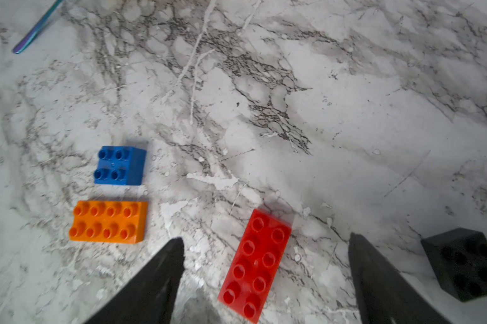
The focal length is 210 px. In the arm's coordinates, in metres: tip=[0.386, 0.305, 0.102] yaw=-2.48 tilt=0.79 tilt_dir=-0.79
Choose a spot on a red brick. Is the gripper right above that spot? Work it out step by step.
Red brick: at (254, 265)
Spot straight below the gripper: (276, 234)
Gap right in the image ≈ -0.016 m
Gap up in the image ≈ -0.021 m
Image right, in the arm's axes = (cos(yaw), sin(yaw)) = (cos(-2.48), sin(-2.48)) = (-0.789, -0.614)
Image up, in the arm's axes = (-sin(yaw), cos(yaw)) = (0.614, -0.789)
Move = gap right × image right + gap up × image up = -0.016 × (-0.789, -0.614) + (-0.021) × (0.614, -0.789) = (0.000, 0.026) m
Goal = tip + move = (0.386, 0.305) + (0.000, 0.026) = (0.386, 0.331) m
Distance to move = √(0.000² + 0.026²) = 0.026 m
Lined up (within 0.02 m)? 0.026 ≥ 0.02, so no
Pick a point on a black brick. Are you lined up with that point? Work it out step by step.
Black brick: at (464, 263)
Spot straight below the gripper: (276, 234)
Gap right in the image ≈ 0.122 m
Gap up in the image ≈ -0.014 m
Image right, in the arm's axes = (cos(yaw), sin(yaw)) = (cos(-2.48), sin(-2.48)) = (-0.789, -0.614)
Image up, in the arm's axes = (-sin(yaw), cos(yaw)) = (0.614, -0.789)
Move = gap right × image right + gap up × image up = 0.122 × (-0.789, -0.614) + (-0.014) × (0.614, -0.789) = (-0.105, -0.064) m
Goal = tip + move = (0.386, 0.305) + (-0.105, -0.064) = (0.281, 0.241) m
Distance to move = √((-0.105)² + (-0.064)²) = 0.123 m
Lined up (within 0.02 m)? 0.123 ≥ 0.02, so no
